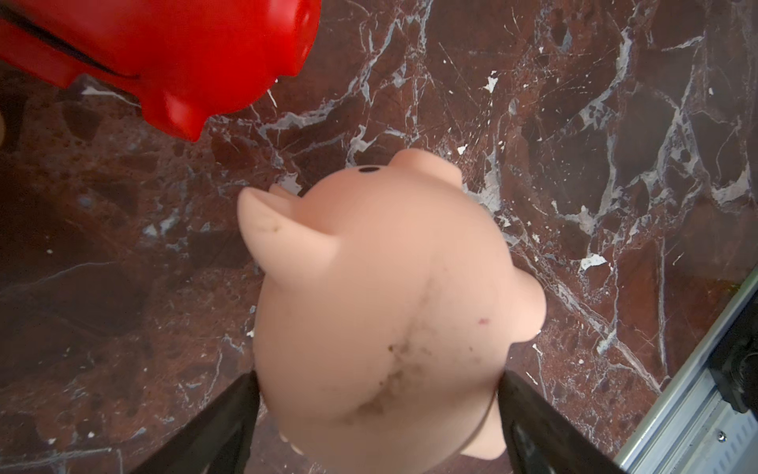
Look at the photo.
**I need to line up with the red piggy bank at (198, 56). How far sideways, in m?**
left 0.057 m

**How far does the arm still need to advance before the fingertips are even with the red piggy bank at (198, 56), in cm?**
3.7 cm

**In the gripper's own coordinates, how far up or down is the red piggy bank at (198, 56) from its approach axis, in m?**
up 0.098 m

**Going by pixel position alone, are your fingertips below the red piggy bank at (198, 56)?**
yes

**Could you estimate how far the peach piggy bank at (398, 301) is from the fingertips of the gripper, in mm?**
42 mm

